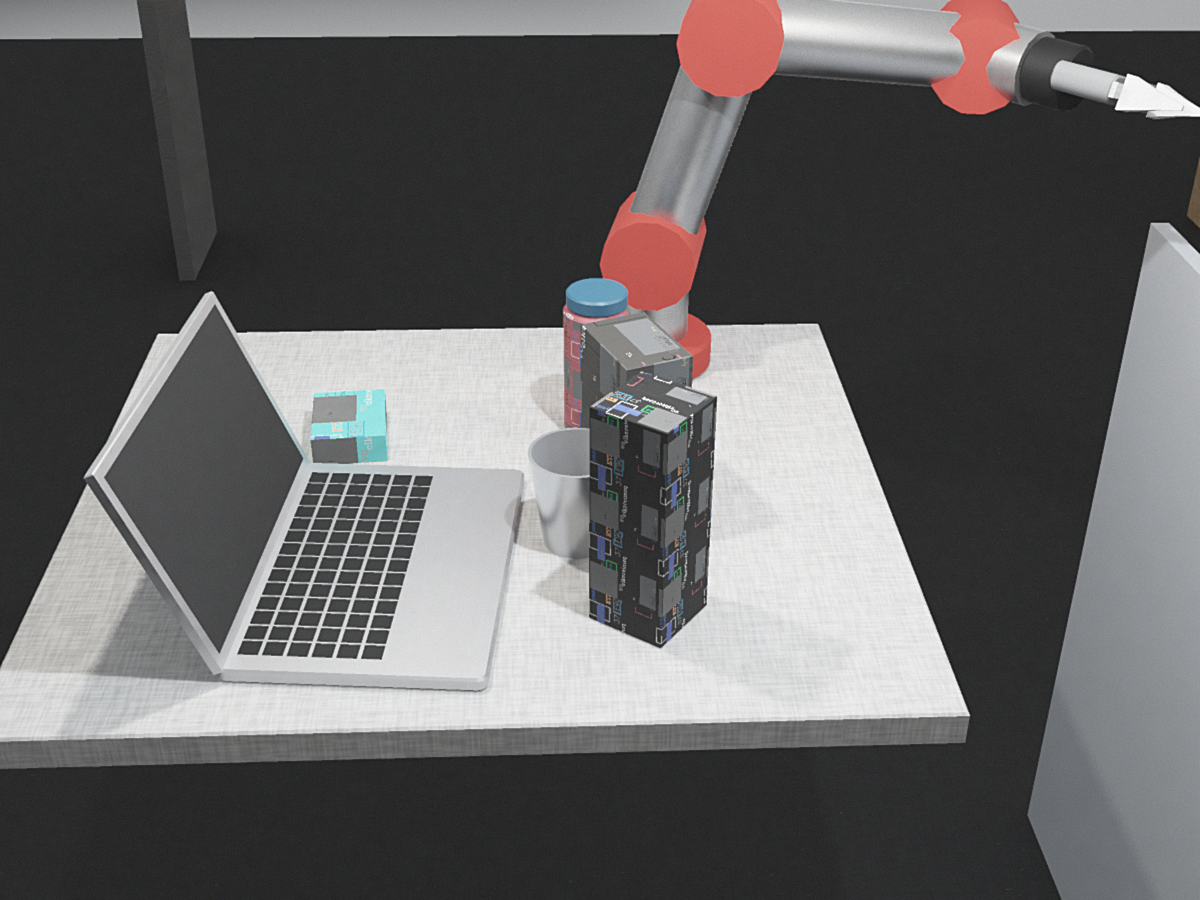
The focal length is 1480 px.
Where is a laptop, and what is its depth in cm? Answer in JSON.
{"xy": [301, 534], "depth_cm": 126.8}
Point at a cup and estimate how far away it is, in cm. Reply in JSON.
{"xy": [562, 491], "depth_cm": 121.6}
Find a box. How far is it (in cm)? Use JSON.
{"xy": [650, 506], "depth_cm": 109.8}
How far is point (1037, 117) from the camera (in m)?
4.697
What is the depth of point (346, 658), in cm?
112.7
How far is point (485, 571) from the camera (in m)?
1.225
